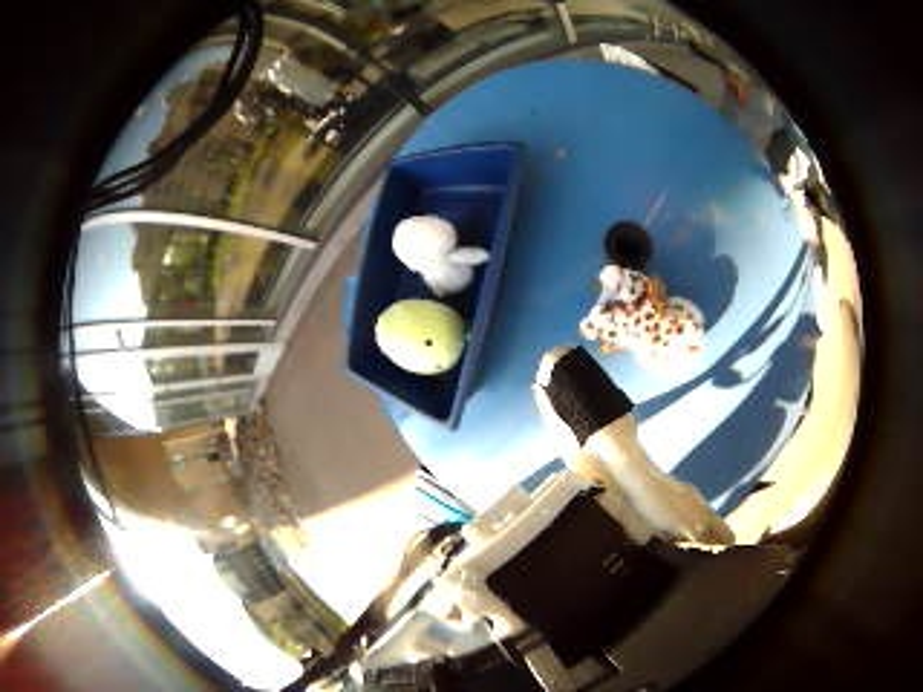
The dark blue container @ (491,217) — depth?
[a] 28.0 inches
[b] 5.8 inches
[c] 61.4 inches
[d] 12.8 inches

[d]

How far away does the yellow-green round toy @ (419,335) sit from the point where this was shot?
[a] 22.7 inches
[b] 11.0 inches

[b]

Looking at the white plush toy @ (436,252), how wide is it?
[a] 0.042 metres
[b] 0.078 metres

[b]

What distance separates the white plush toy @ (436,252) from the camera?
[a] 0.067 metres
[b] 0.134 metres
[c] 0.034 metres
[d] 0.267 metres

[d]

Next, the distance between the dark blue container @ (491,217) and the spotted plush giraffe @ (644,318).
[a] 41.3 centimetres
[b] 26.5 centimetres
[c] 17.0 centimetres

[b]

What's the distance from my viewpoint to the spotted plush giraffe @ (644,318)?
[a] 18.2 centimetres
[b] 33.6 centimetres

[a]

